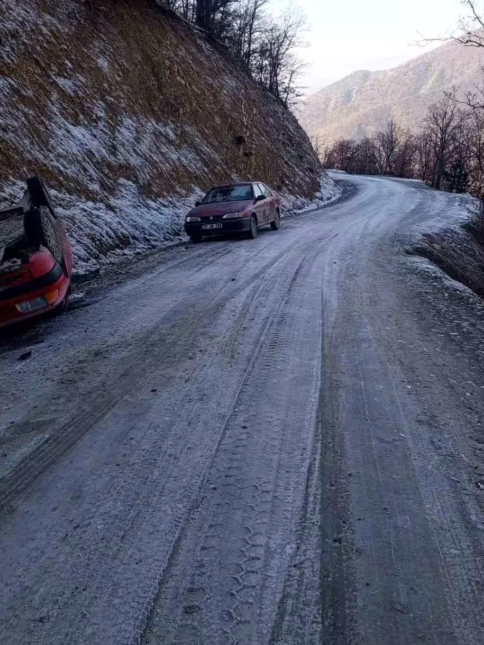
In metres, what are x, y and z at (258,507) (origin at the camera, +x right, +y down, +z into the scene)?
(0.09, 1.00, 2.92)

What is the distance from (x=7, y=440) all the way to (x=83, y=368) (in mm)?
1285

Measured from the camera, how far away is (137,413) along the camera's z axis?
4052mm

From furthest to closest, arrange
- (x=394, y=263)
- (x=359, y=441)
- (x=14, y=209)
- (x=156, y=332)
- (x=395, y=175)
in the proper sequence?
(x=395, y=175) → (x=394, y=263) → (x=14, y=209) → (x=156, y=332) → (x=359, y=441)

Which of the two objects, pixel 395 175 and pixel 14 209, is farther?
pixel 395 175

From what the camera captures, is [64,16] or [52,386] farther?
[64,16]

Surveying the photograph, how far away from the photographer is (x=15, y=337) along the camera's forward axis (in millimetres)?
6267

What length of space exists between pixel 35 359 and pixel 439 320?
4564mm

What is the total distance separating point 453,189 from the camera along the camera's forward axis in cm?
4687

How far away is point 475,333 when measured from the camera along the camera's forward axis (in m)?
5.86

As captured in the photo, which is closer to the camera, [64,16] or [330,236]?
[330,236]

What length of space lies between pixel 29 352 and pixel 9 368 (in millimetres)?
367

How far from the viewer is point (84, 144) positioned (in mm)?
14131

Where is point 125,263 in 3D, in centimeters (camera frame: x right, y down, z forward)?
(-236, -121, 1077)

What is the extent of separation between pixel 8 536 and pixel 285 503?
4.72ft

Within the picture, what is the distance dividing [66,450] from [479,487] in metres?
2.60

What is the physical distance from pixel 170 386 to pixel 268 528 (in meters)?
1.94

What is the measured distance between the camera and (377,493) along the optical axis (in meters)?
3.02

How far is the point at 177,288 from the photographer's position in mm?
7802

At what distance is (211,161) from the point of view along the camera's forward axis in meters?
20.6

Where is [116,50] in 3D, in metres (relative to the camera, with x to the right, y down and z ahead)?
(-4.38, -9.50, 18.12)

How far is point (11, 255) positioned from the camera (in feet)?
21.3

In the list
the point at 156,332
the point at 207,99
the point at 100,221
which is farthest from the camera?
the point at 207,99
